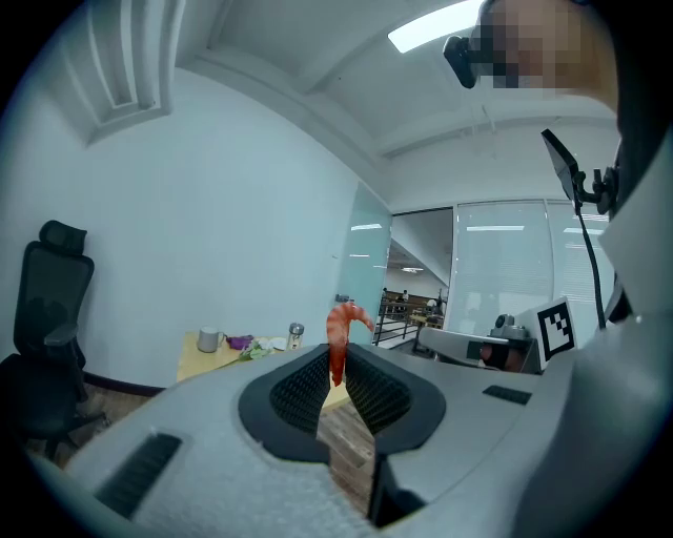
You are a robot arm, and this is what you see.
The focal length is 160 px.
camera range to point [270, 294] - 1.2 m.
point [298, 166] z-depth - 1.3 m.
point [383, 261] camera depth - 2.1 m.
depth reading for point [319, 262] - 1.5 m.
farthest of point [268, 257] and point [212, 306] - Point [268, 257].
camera-to-point [354, 205] distance - 1.7 m.
